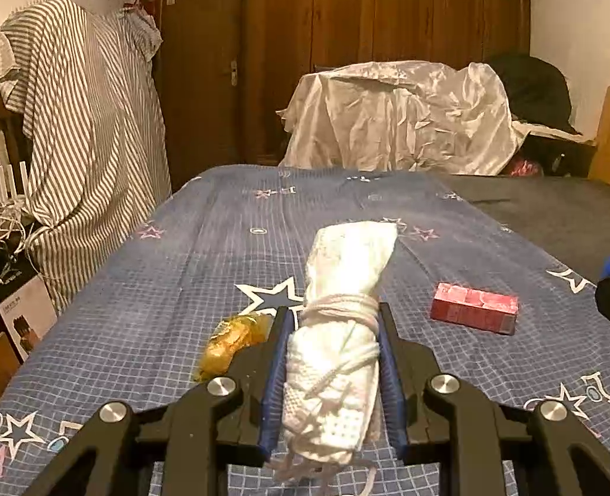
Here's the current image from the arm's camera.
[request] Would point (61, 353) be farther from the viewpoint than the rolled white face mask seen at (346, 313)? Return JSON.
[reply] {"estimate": true}
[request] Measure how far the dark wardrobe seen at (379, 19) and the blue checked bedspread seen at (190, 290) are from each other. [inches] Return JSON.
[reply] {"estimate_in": 77.1}
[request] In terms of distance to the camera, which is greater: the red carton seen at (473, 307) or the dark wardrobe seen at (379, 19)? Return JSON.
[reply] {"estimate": "dark wardrobe"}
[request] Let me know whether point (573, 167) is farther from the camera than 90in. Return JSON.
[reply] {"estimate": false}
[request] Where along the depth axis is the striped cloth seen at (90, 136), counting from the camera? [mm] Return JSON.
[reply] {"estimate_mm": 1167}
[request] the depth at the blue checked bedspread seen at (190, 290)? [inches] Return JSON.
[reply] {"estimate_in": 20.8}
